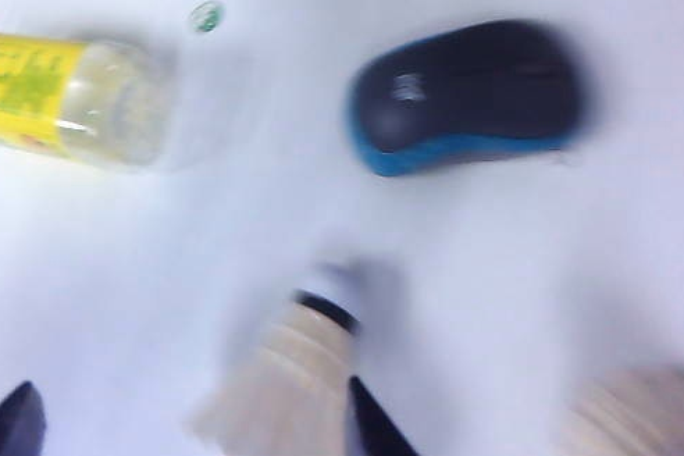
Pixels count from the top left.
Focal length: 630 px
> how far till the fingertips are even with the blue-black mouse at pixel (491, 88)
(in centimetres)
16.1 cm
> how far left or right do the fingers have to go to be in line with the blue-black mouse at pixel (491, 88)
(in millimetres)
right: 97 mm
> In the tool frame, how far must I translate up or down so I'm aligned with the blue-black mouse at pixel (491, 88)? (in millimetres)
down: 30 mm
